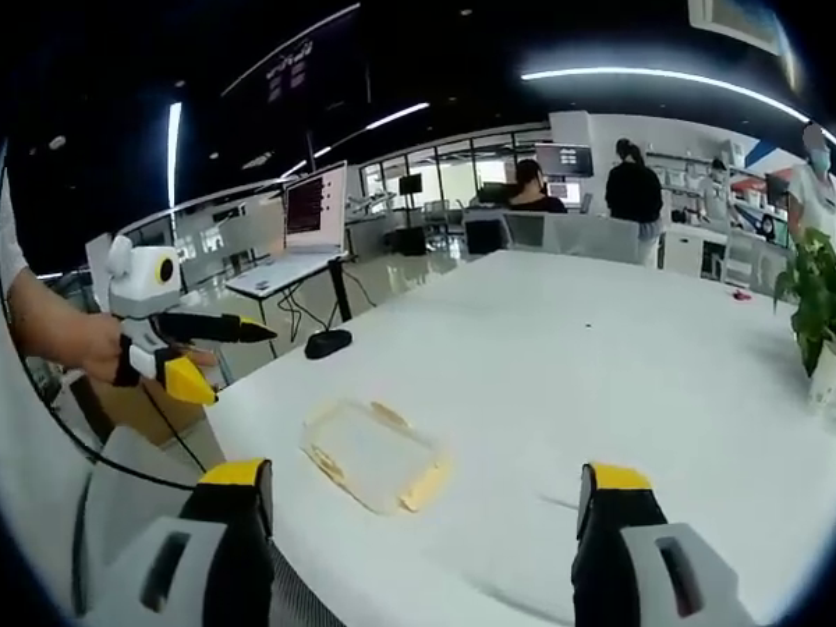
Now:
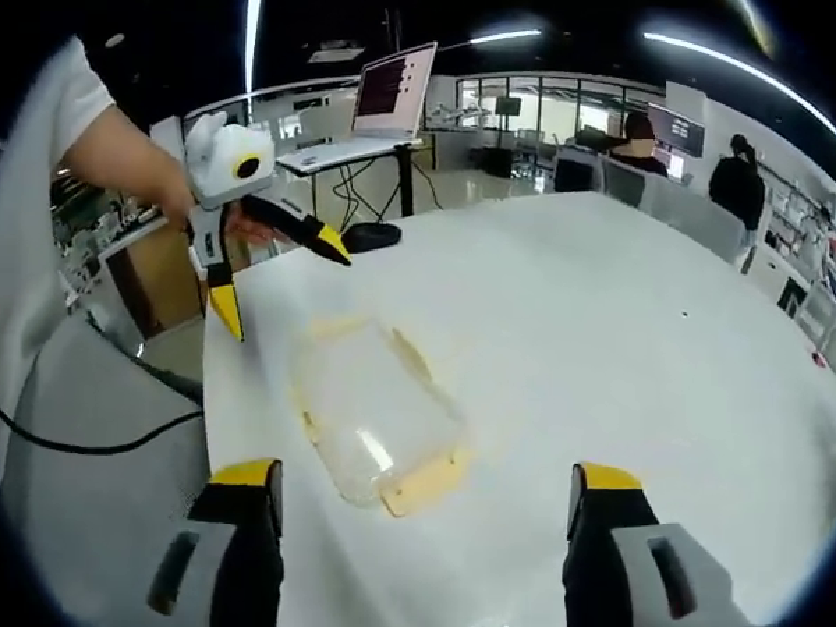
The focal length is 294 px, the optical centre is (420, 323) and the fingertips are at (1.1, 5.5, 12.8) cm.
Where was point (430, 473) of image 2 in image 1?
[428, 478]
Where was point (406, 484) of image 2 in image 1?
[413, 489]
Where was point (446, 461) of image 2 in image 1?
[433, 468]
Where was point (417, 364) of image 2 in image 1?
[394, 419]
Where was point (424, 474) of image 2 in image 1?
[425, 480]
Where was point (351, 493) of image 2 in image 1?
[380, 508]
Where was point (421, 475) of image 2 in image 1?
[423, 481]
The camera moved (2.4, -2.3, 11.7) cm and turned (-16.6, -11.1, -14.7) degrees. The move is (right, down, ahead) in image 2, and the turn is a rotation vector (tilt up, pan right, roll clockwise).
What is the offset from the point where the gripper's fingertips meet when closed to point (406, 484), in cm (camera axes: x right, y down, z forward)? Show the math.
Match in image 1: (413, 489)
Lens distortion: large, but it has little effect on this depth
Corrected for the turn = (413, 489) rotated by (16.6, 11.1, 14.7) degrees = (440, 392)
Disparity in y = 392 - 484 = -92 px
Pixels from centre = 392 - 323 = 69 px
Depth = (focal length * move down - pixels from centre * move ahead) / disparity = (294 * (-2.3) - 69 * 11.7) / (-92) = (-676.2 - 807.3) / (-92) = -1483.5 / (-92) = 16.1 cm
Right of the camera: about -0.9 cm
Down from the camera: about 9.9 cm
From the fingertips = (right, down, depth) - fingertips = (-0.9, 9.9, 16.1) - (1.1, 5.5, 12.8) = (-2.0, 4.4, 3.3) cm
Would the fingertips close on that exact spot? no
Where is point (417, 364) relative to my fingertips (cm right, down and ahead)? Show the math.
Match in image 1: (394, 419)
Lens distortion: too large to triangulate
Estimated depth: about 24.1 cm
Right of the camera = (x - centre x) * depth / focal length = (417 - 420) * 24.1 / 294 = -0.2 cm
Down from the camera = (y - centre y) * depth / focal length = (364 - 323) * 24.1 / 294 = 3.4 cm
From the fingertips = (right, down, depth) - fingertips = (-0.2, 3.4, 24.1) - (1.1, 5.5, 12.8) = (-1.3, -2.1, 11.3) cm
Would the fingertips close on that exact spot? no
